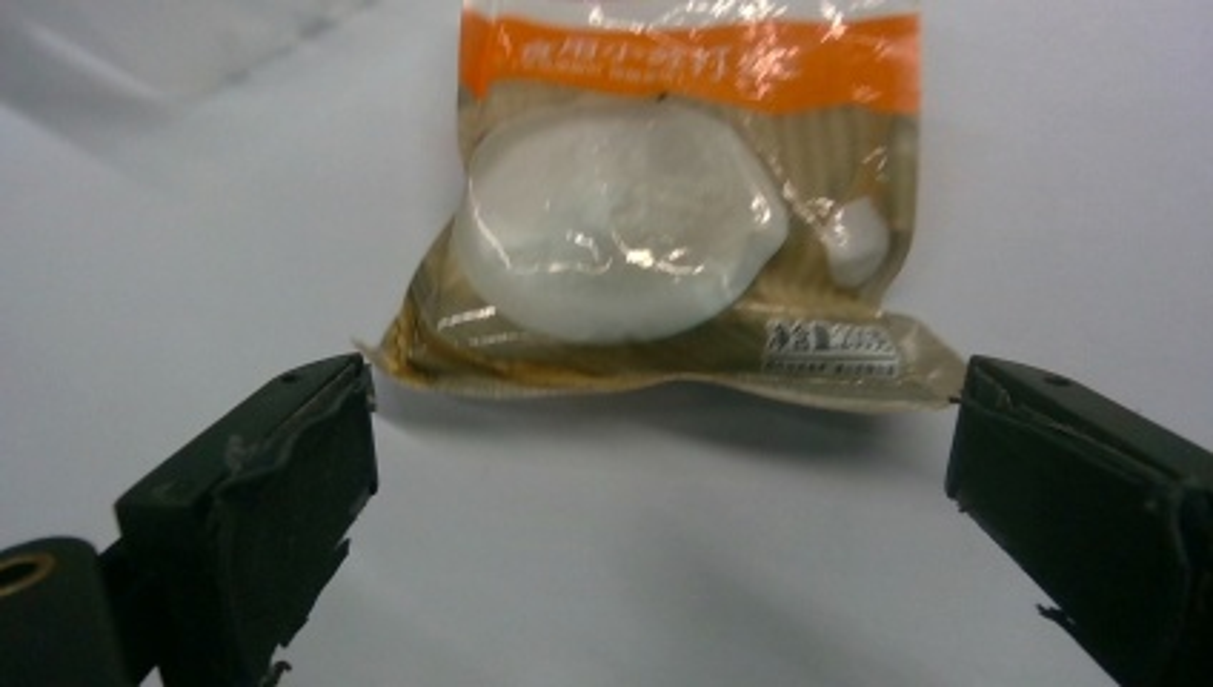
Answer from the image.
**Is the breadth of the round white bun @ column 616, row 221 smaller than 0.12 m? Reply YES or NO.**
YES

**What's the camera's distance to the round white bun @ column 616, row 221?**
The camera is 160 mm from the round white bun @ column 616, row 221.

